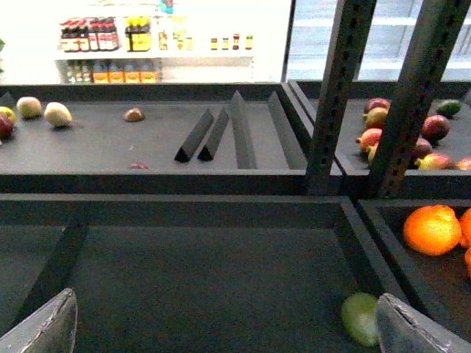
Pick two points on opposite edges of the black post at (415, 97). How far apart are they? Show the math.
Real span ≈ 6.5 cm
Opposite edges: (395, 89), (431, 103)
Span in the image = √((431 − 395)² + (103 − 89)²) = 39 px
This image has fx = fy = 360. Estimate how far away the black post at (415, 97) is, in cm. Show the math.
Distance from the camera = focal length × real span / span in the image = 360 × 6.5 / 39 = 60.0 cm
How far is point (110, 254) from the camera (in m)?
0.745
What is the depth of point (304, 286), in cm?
66.7
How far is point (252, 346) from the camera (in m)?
0.566
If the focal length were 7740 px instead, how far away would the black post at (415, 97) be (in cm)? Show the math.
Distance from the camera = focal length × real span / span in the image = 7740 × 6.5 / 39 = 1290.0 cm
